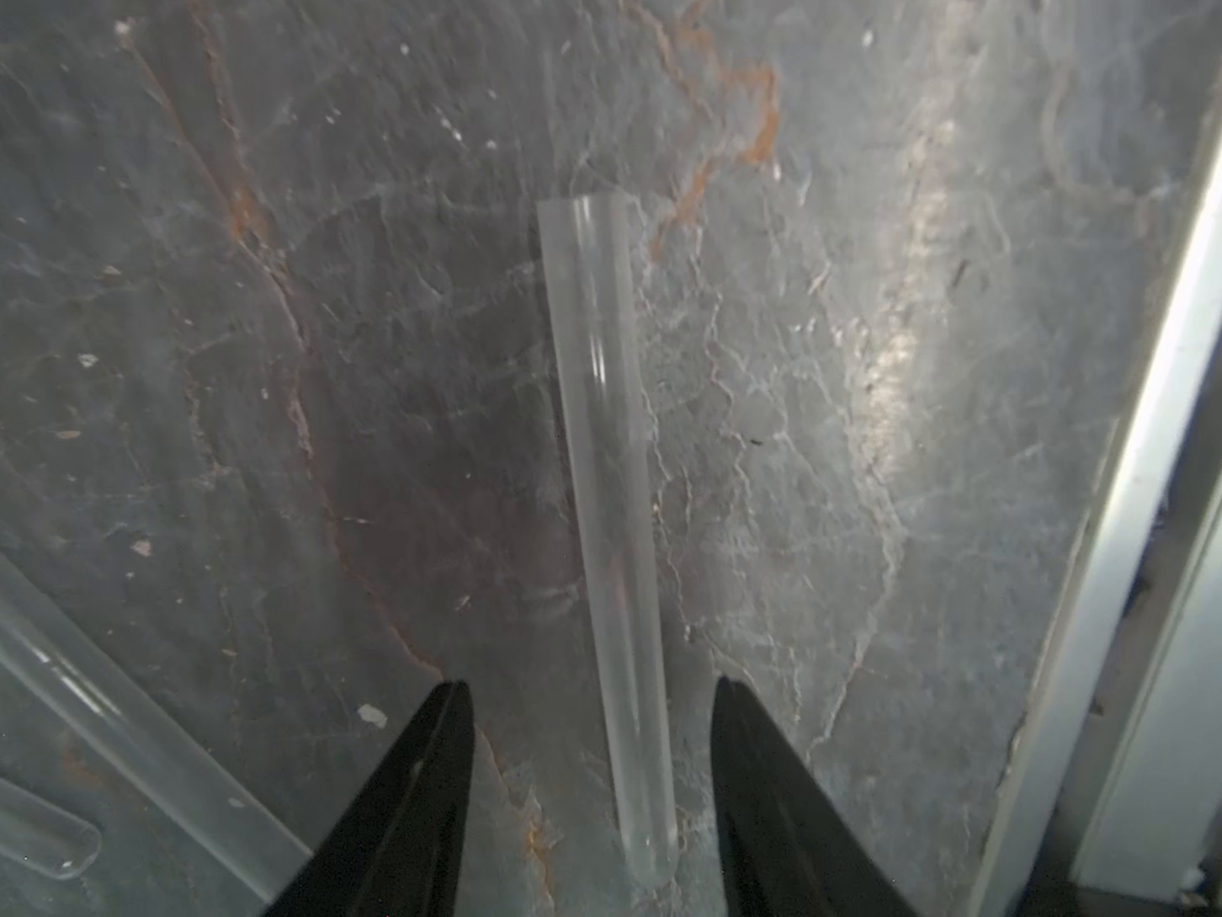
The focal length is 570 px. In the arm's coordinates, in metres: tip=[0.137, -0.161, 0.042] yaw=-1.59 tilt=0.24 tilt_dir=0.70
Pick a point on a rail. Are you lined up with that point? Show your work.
Rail: pixel (1212, 433)
Going straight down, the gripper lands at: (611, 598)
Offset right in the image ≈ 0.104 m
Offset up in the image ≈ 0.041 m
Image right, in the arm's axes = (cos(yaw), sin(yaw)) = (cos(-1.59), sin(-1.59)) = (-0.019, -1.000)
Image up, in the arm's axes = (-sin(yaw), cos(yaw)) = (1.000, -0.019)
Move = offset right · image right + offset up · image up = 0.104 · (-0.019, -1.000) + 0.041 · (1.000, -0.019) = (0.039, -0.105) m
Target = tip + move = (0.137, -0.161) + (0.039, -0.105) = (0.176, -0.266) m
Distance to move = √(0.039² + (-0.105)²) = 0.112 m
Lined up (within 0.02 m)? 0.112 ≥ 0.02, so no
